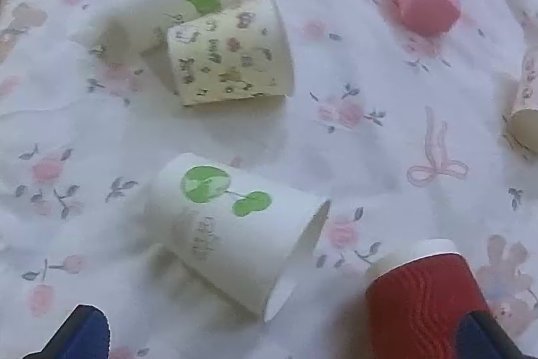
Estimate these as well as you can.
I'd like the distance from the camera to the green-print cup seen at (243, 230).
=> Roughly 18.5 centimetres
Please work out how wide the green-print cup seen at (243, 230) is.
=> Roughly 5.8 centimetres
